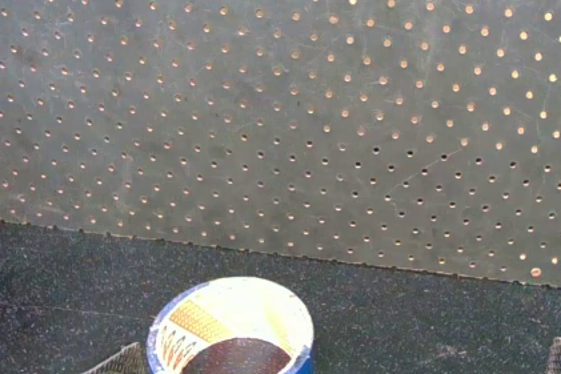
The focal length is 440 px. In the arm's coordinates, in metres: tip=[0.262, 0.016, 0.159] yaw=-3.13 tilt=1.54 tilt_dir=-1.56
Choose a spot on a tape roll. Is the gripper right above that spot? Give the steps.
Tape roll: pixel (232, 360)
Spot straight below the gripper: below the picture
Offset right in the picture ≈ -0.067 m
Offset up in the picture ≈ 0.126 m
Picture right, in the arm's axes = (cos(yaw), sin(yaw)) = (cos(-3.13), sin(-3.13)) = (-1.000, -0.012)
Picture up, in the arm's axes = (-sin(yaw), cos(yaw)) = (0.012, -1.000)
Move = offset right × picture right + offset up × picture up = -0.067 × (-1.000, -0.012) + 0.126 × (0.012, -1.000) = (0.069, -0.125) m
Target = tip + move = (0.262, 0.016) + (0.069, -0.125) = (0.331, -0.109) m
Length of the move = √(0.069² + (-0.125)²) = 0.143 m
Lined up (within 0.02 m)? 0.143 ≥ 0.02, so no
